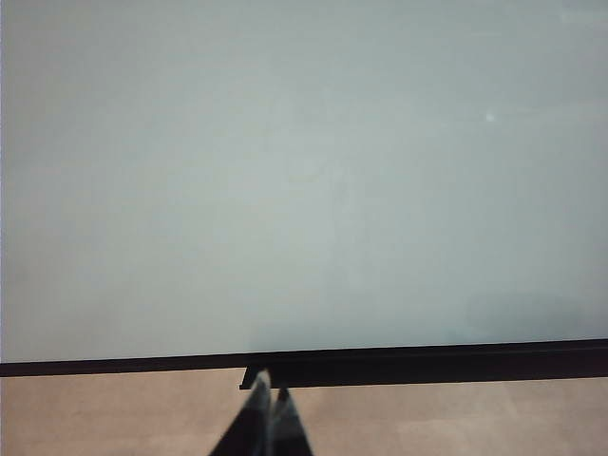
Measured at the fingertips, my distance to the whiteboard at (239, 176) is 34.1 cm.
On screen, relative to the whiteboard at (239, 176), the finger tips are lower.
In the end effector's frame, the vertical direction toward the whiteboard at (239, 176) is down.
